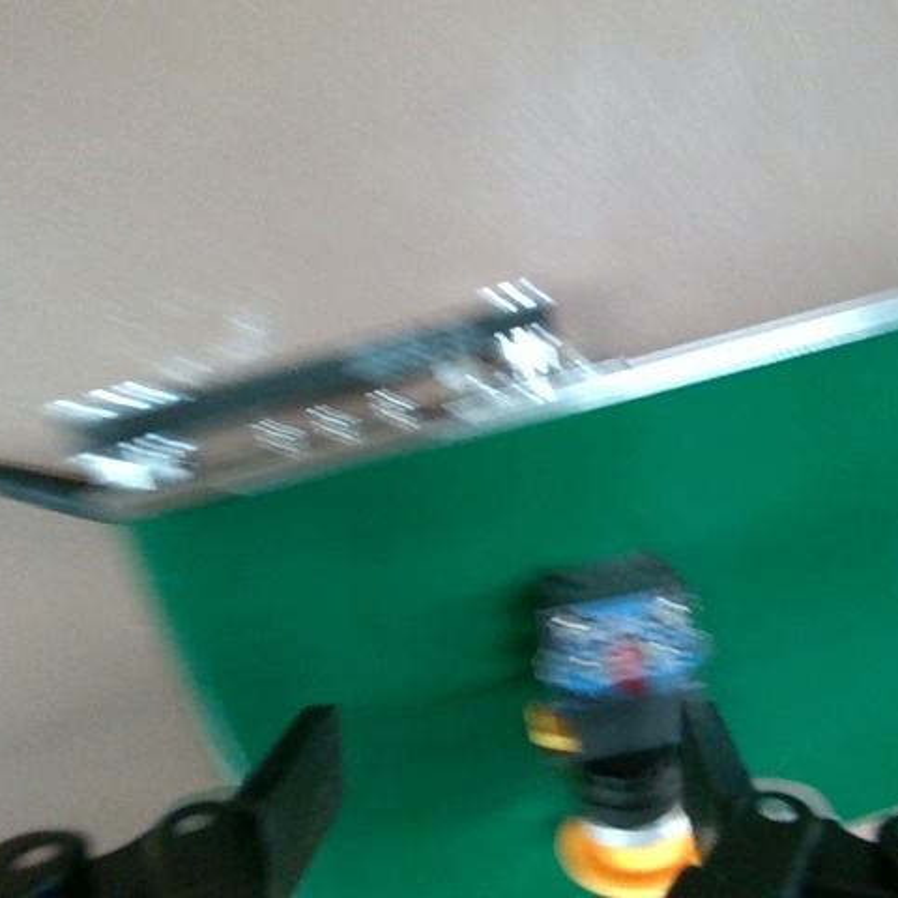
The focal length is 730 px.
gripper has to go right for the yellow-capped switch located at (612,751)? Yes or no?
yes

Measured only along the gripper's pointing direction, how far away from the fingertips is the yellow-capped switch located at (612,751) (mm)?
around 19 mm

